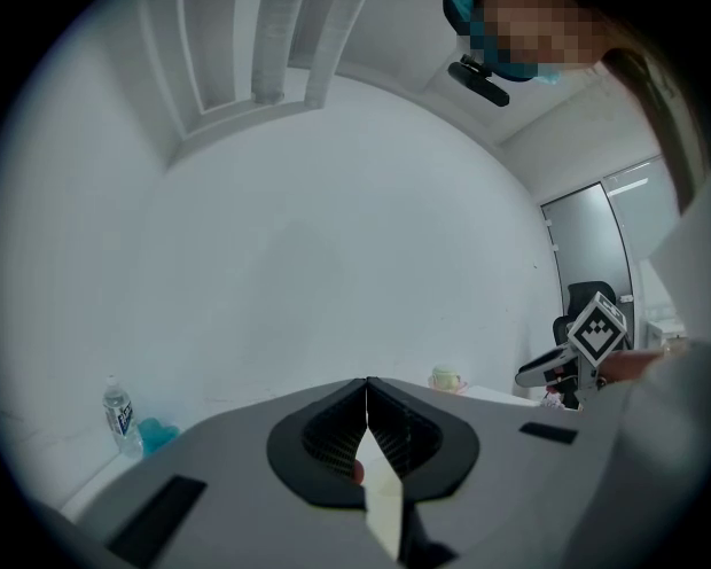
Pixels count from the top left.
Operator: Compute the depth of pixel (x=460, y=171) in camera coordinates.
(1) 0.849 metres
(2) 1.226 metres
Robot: (1) 0.849 metres
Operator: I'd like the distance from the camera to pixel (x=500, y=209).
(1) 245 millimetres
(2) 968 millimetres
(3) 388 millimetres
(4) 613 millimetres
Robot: (2) 968 millimetres
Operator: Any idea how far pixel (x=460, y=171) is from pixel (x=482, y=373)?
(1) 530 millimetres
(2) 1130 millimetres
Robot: (2) 1130 millimetres
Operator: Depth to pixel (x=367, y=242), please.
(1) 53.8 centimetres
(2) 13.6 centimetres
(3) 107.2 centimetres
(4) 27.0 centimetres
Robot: (1) 53.8 centimetres
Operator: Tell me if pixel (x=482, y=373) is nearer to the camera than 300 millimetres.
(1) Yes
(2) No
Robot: (2) No
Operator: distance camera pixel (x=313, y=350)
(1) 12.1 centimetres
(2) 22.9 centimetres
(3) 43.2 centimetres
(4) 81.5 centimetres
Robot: (3) 43.2 centimetres
